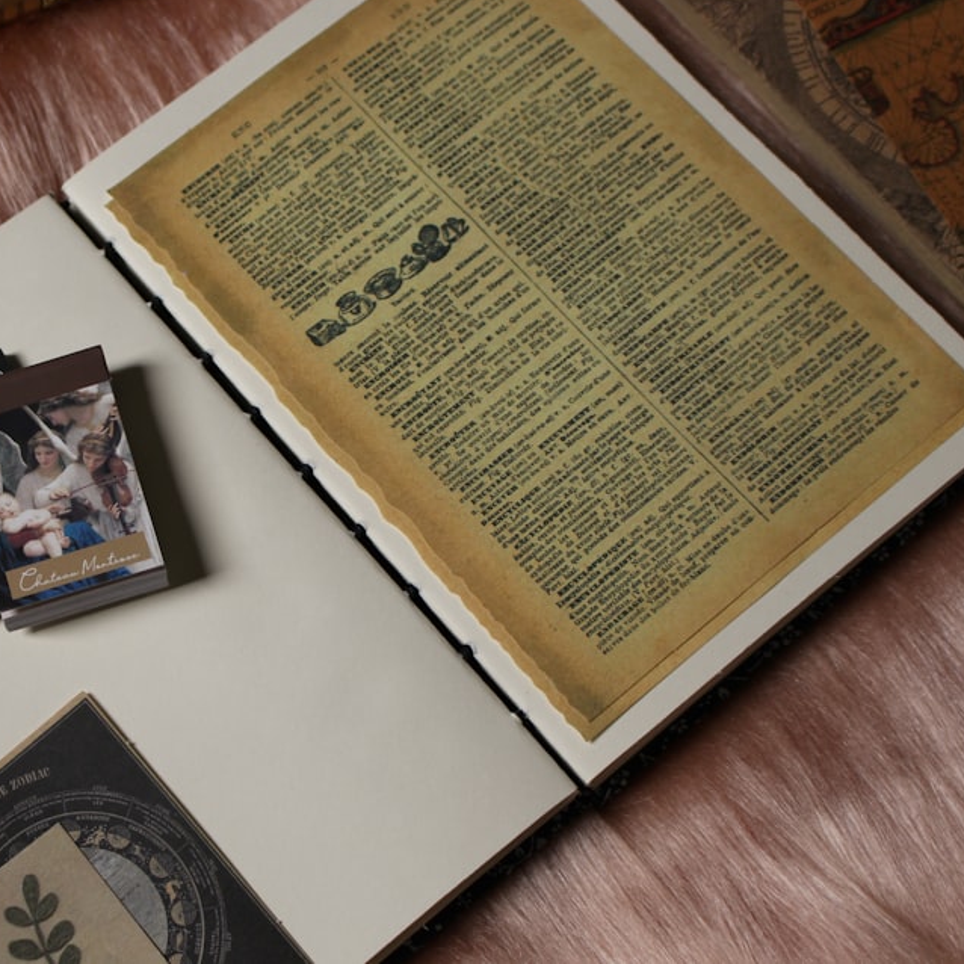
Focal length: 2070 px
Give me the depth of the miniature book cover @ (55, 490).
(1) 28.3 cm (2) 43.5 cm
(2)
